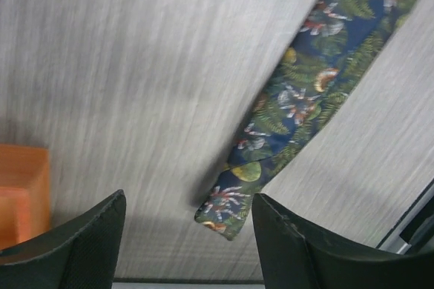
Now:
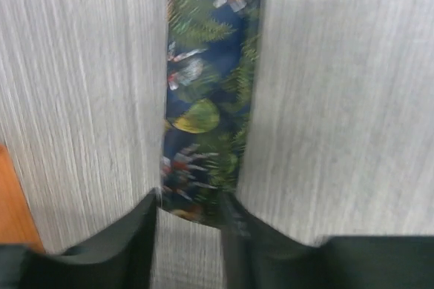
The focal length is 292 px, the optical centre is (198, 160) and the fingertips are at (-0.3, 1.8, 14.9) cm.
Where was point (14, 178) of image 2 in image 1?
[48, 183]
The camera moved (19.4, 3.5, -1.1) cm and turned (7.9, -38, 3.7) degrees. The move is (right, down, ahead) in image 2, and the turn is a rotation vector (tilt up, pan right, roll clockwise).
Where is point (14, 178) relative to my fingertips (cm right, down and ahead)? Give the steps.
In image 1: (48, 183)
Lens distortion: small
With the camera's turn undone = (48, 183) rotated by (-7.9, 38, -3.7) degrees = (256, 224)
Parallax in x = 256 - 14 = 242 px
Pixels from centre = 256 - 198 = 58 px
Depth = (focal length × move right - pixels from centre × move ahead) / parallax = (292 × 19.4 - 58 × (-1.1)) / 242 = (5664.8 - (-63.8)) / 242 = 5728.6 / 242 = 23.7 cm
Right of the camera = (x - centre x) × depth / focal length = (14 - 198) × 23.7 / 292 = -14.9 cm
Down from the camera = (y - centre y) × depth / focal length = (178 - 160) × 23.7 / 292 = 1.5 cm
Offset = (right, down, depth) - fingertips = (-14.9, 1.5, 23.7) - (-0.3, 1.8, 14.9) = (-14.6, -0.3, 8.8) cm
If I closed now, would that point be between the fingertips? no
